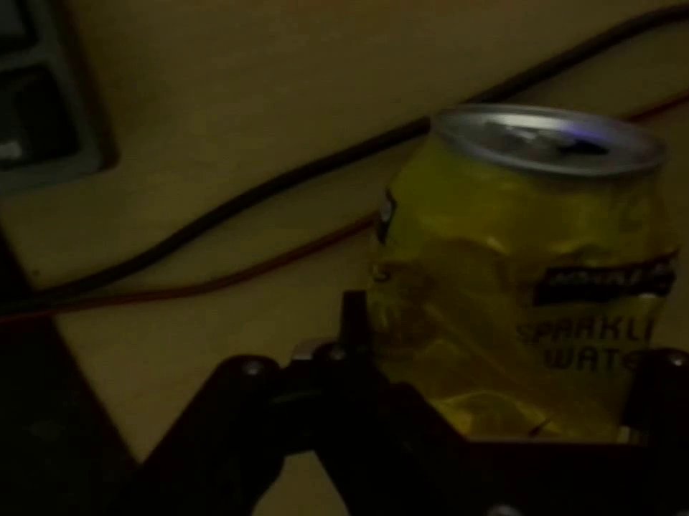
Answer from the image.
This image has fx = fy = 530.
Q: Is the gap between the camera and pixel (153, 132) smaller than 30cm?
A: yes
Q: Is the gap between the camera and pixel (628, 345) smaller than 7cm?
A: no
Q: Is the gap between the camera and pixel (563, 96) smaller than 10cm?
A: no
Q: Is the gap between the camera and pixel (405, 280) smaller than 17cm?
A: yes
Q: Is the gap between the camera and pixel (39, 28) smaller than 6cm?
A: no
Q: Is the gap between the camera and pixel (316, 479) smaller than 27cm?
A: yes
